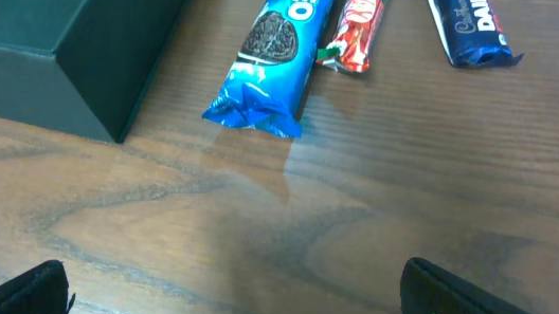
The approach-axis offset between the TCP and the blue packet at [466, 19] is 164 mm.
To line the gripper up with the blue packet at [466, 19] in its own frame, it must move 64 mm up.
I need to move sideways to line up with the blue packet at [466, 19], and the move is 150 mm to the right.
